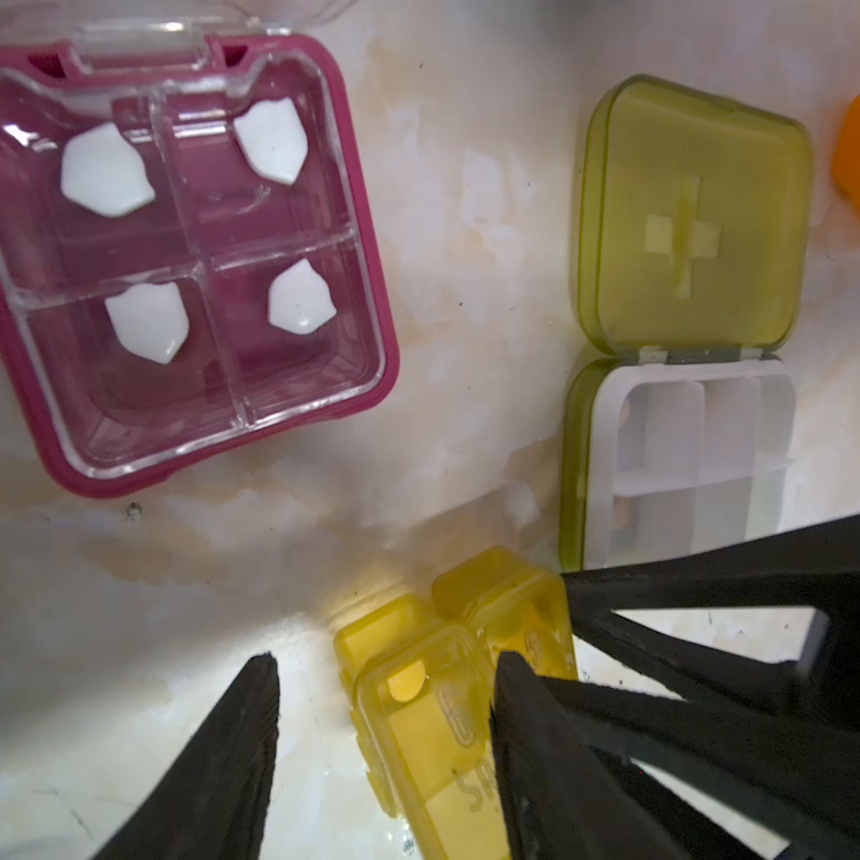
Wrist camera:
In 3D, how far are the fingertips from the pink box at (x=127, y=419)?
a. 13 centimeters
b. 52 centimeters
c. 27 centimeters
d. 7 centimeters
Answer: d.
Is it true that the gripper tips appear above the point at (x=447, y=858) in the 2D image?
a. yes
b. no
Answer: a.
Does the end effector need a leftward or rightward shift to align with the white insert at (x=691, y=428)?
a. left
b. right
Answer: b.
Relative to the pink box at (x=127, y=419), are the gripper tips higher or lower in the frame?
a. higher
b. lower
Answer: b.
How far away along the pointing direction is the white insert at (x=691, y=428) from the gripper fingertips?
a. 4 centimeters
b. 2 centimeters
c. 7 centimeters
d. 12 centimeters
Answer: c.
